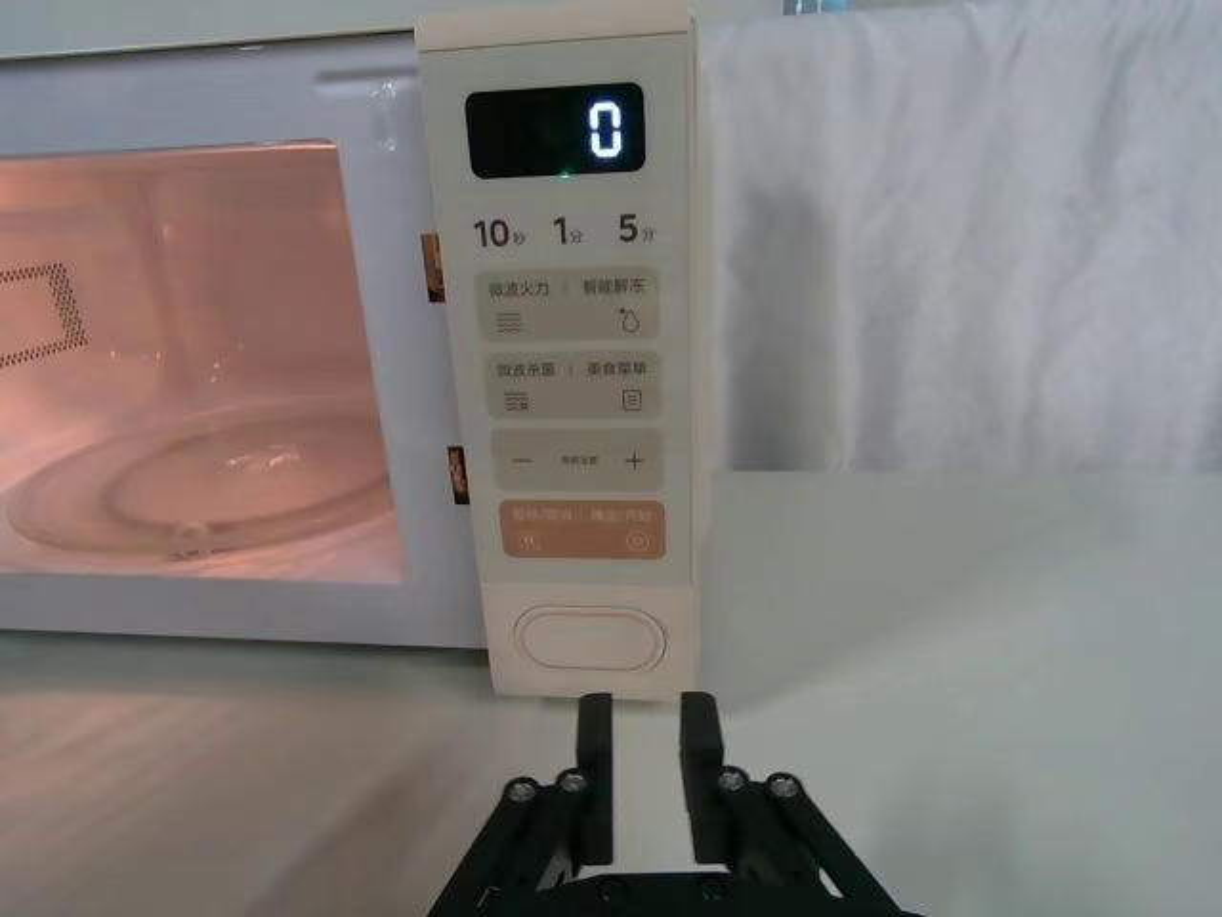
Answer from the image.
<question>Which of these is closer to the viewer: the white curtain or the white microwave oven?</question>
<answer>the white microwave oven</answer>
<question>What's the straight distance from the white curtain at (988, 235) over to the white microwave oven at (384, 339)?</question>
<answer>~0.476 metres</answer>
